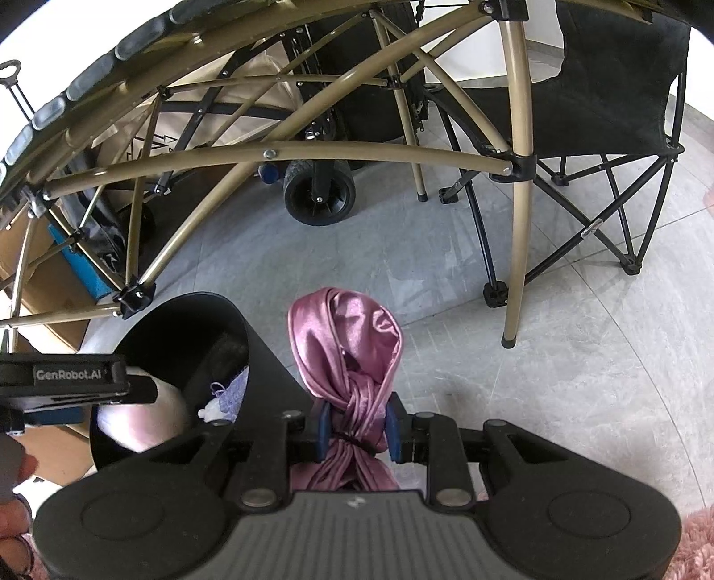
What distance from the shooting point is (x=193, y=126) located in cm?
55.4

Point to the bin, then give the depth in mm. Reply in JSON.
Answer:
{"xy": [192, 308], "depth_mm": 319}

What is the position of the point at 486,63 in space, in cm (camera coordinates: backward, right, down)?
(-101.3, 54.0, -109.7)

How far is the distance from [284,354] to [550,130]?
1.874 ft

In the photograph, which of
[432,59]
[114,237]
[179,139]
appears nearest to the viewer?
[432,59]

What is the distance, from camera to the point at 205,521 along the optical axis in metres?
0.04

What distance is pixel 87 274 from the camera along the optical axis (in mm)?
864

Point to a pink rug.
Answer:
(696, 549)

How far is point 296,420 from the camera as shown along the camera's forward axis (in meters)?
0.10

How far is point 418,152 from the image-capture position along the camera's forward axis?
226 mm

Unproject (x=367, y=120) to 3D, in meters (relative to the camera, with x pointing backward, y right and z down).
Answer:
(-0.710, 0.018, -0.495)

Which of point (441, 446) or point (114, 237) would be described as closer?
point (441, 446)

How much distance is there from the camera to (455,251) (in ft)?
2.06

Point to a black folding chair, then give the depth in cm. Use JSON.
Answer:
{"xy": [603, 112], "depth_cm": 34.1}

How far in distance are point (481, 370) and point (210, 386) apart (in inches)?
15.46

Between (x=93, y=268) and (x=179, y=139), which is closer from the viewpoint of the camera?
(x=179, y=139)

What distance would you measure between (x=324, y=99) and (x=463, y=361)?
41.5 cm

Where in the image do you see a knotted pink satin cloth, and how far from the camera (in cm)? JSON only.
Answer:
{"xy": [344, 344], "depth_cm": 13.7}

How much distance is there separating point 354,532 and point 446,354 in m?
0.48

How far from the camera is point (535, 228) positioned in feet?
2.01

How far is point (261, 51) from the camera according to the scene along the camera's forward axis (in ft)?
1.52
